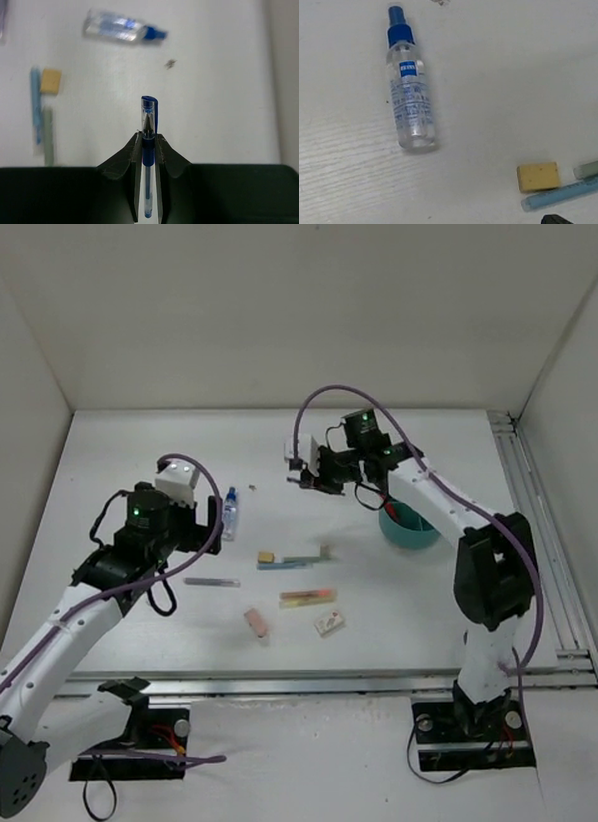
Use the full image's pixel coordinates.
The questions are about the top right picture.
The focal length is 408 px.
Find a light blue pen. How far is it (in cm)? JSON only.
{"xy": [585, 191], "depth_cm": 34.5}
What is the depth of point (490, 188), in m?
0.351
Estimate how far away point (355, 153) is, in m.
0.355
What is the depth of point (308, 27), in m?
0.380
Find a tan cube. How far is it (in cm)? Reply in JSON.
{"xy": [539, 175], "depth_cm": 34.2}
